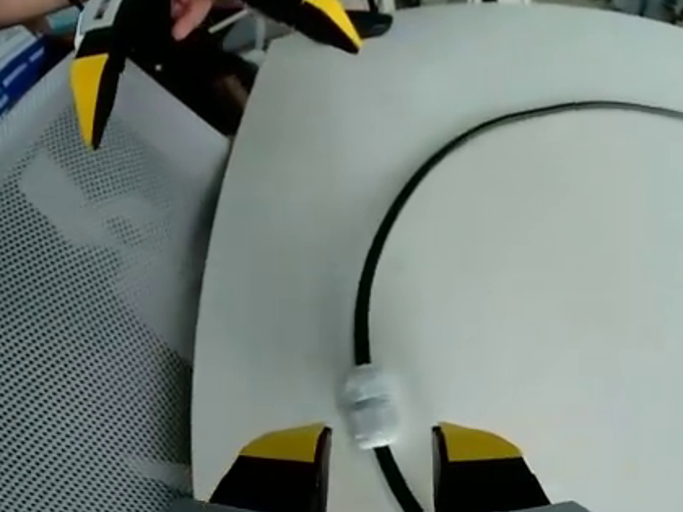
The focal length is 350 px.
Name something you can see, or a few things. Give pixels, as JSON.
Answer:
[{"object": "white cable gland", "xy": [369, 408]}]

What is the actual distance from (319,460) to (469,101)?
0.26 metres

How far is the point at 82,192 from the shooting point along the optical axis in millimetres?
178

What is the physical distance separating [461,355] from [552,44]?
37.0 cm

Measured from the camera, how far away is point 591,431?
101 millimetres

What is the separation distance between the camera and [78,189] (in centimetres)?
17.6

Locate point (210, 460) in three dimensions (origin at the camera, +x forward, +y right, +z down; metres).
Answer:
(0.136, -0.065, 0.097)

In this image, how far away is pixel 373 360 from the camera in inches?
5.81

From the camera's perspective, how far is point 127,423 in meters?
0.15

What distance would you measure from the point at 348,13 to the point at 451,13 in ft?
0.48

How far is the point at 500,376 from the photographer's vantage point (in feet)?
0.42

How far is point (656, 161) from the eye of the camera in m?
0.17

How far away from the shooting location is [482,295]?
15.1 cm

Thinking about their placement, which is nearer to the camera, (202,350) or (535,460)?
(535,460)

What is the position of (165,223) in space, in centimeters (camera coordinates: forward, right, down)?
(22.4, -12.7, -2.4)

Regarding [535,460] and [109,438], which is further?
[109,438]

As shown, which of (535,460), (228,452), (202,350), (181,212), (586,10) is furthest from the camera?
(586,10)

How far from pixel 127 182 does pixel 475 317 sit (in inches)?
9.30
